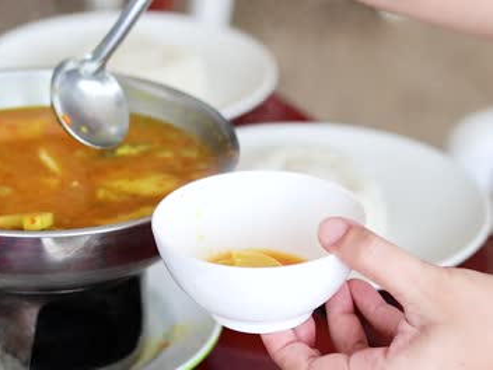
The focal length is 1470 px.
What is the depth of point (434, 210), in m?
0.943
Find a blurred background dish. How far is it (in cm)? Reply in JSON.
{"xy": [147, 53], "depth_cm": 110.8}
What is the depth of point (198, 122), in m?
0.823
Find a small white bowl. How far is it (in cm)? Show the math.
Pixel: (252, 227)
Edge pixels: (154, 236), (362, 222)
Apparent span = √((362 − 154)² + (236 − 222)²) = 208 px
True span ≈ 10.1 cm
Distance from the camera = focal length × true span / apparent span = 1470 × 10.1 / 208 = 71.4 cm
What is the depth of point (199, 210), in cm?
72.2
